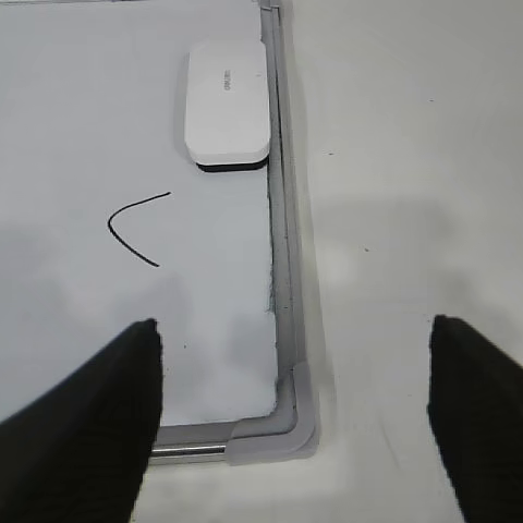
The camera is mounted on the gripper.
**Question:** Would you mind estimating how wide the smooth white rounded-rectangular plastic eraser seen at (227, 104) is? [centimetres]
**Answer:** 6.1 cm

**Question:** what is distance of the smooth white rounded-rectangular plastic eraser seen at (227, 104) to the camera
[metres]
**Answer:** 0.396 m

